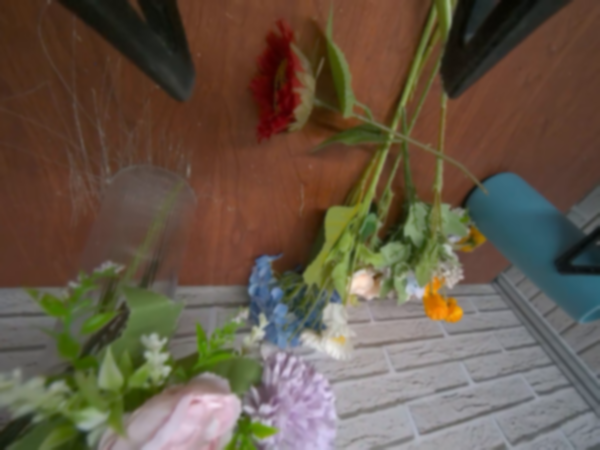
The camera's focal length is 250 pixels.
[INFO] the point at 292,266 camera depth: 17.0 inches
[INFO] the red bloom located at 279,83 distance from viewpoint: 8.7 inches
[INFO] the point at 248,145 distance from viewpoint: 11.3 inches
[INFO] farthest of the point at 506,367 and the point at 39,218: The point at 506,367
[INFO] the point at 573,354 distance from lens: 20.7 inches
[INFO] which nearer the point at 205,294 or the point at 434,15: The point at 434,15
